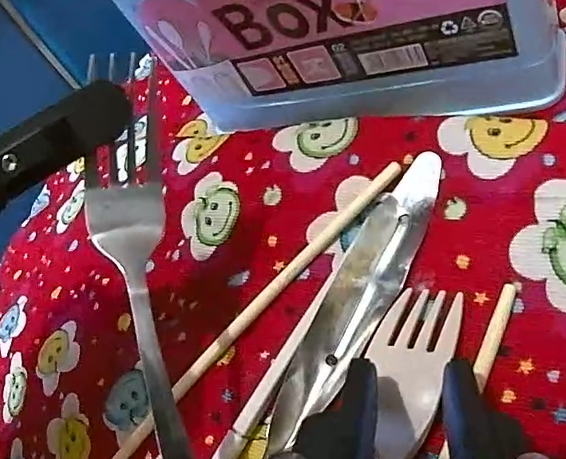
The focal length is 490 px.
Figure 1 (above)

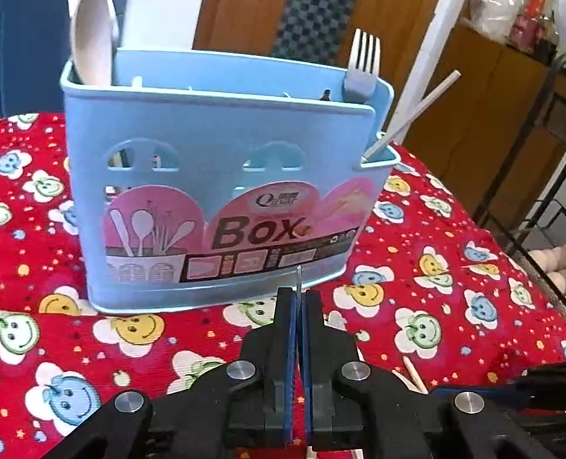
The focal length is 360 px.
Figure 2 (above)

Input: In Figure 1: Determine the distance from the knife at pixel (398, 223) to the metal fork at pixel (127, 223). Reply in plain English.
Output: Estimated: 9.0 cm.
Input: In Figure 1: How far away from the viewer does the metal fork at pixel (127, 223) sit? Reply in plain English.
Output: Approximately 14.9 cm.
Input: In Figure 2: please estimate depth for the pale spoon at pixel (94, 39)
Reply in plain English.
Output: 13.6 cm or so.
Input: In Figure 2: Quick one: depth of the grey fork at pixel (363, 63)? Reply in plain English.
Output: Looks like 22.4 cm.
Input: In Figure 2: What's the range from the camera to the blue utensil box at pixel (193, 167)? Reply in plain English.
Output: It's 15.2 cm away.
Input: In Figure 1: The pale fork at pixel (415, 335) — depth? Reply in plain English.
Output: Depth: 14.0 cm.
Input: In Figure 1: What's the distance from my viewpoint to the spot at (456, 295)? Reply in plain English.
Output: Its depth is about 13.9 cm.
